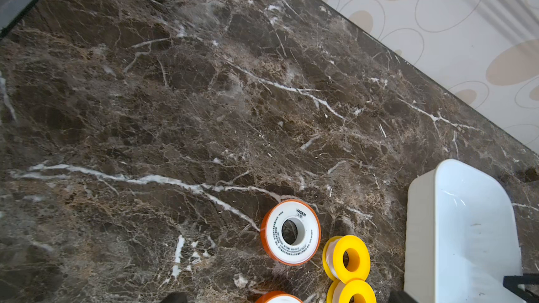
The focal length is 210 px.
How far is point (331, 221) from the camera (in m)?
0.301
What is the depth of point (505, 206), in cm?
35.3
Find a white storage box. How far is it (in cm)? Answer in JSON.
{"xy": [463, 250], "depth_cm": 37.9}
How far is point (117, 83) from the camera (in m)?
0.238
